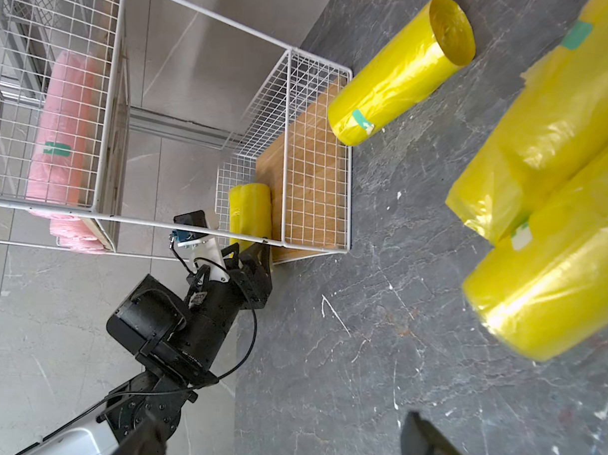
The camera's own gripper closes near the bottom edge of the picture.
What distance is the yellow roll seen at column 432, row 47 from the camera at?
Roughly 230 mm from the viewpoint.
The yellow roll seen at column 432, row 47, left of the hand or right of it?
For the yellow roll seen at column 432, row 47, it's right.
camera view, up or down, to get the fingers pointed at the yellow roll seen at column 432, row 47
Head up to aim at the yellow roll seen at column 432, row 47.
